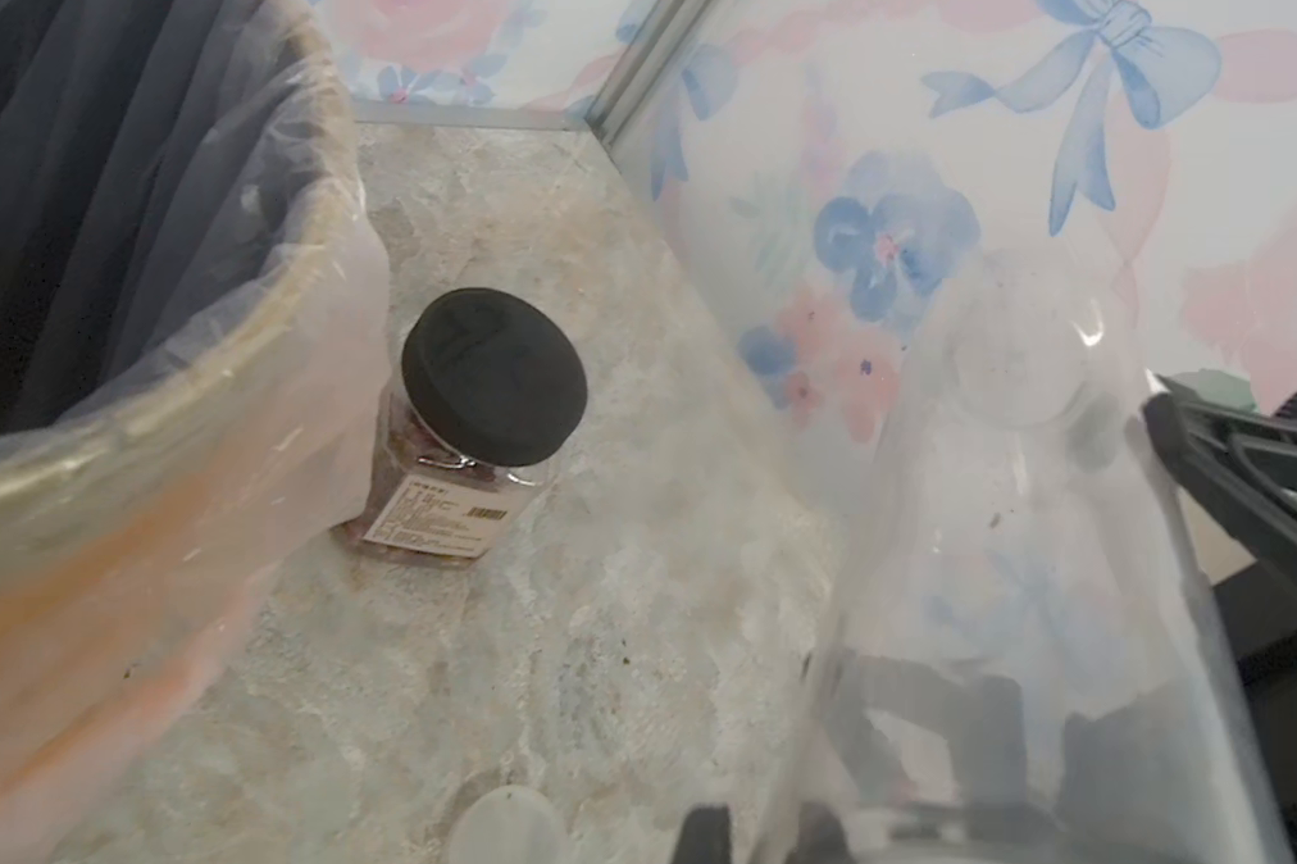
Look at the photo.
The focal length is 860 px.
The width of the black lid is 82 mm.
